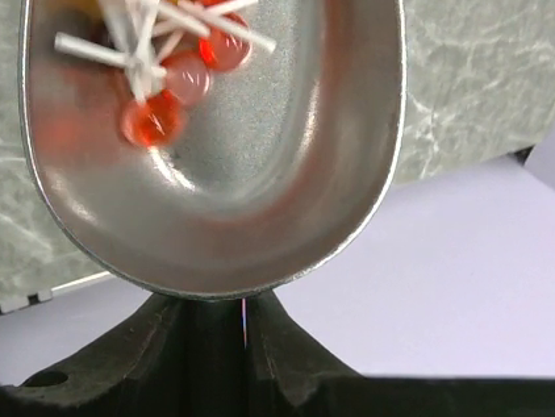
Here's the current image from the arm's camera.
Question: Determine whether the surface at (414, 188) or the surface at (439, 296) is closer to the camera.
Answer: the surface at (439, 296)

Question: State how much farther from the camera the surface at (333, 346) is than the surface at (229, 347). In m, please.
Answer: roughly 0.355 m

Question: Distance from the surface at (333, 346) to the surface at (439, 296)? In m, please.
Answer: roughly 0.135 m

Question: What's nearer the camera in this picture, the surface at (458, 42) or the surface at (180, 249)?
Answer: the surface at (180, 249)

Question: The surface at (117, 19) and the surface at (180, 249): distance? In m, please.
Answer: roughly 0.054 m

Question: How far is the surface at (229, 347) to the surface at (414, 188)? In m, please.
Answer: roughly 0.570 m

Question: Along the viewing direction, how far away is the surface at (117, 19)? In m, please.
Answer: roughly 0.114 m

